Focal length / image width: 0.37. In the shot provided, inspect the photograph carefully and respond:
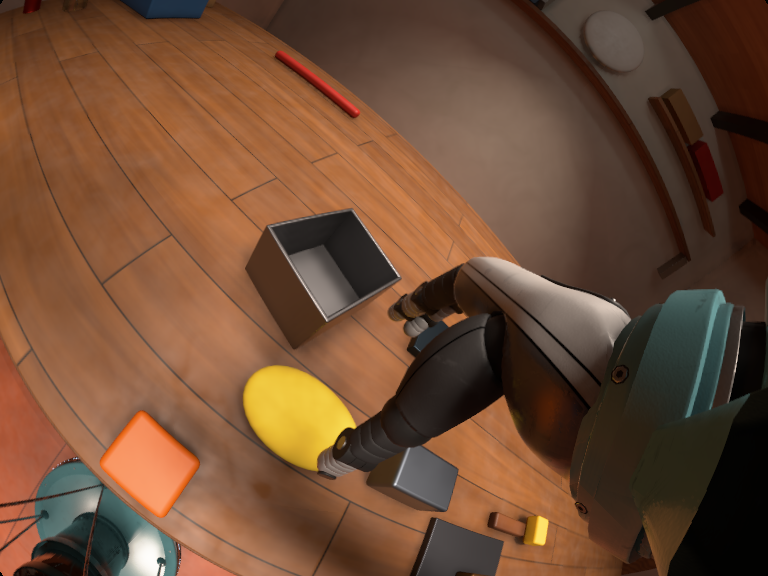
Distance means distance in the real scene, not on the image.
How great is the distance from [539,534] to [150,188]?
776 mm

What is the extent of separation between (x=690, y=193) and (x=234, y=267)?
133.64 inches

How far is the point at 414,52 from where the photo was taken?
1867 millimetres

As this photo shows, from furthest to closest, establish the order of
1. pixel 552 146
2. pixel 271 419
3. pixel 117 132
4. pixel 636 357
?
pixel 552 146
pixel 117 132
pixel 271 419
pixel 636 357

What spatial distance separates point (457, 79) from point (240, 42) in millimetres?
1962

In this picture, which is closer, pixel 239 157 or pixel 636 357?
pixel 636 357

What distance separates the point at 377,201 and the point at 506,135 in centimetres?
213.6

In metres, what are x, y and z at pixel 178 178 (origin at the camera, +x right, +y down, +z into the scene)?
(-0.267, -0.142, 0.288)

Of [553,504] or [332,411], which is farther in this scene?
[553,504]

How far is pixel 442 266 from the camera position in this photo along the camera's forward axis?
0.590 m

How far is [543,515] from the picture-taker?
1.340ft

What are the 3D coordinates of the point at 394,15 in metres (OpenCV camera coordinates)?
(0.090, -2.347, 1.689)

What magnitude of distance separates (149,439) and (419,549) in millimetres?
317

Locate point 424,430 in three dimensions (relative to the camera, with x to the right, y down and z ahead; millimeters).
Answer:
(14, 49, 89)

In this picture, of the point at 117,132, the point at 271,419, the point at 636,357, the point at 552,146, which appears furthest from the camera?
the point at 552,146

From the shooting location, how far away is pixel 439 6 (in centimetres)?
153.3

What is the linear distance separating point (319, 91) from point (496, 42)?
6.567 ft

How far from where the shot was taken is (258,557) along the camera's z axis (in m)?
0.157

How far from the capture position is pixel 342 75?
2.173 metres

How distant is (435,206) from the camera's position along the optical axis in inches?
28.71

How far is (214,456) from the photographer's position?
0.623 feet

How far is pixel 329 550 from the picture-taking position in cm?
19.7

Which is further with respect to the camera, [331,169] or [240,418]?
[331,169]
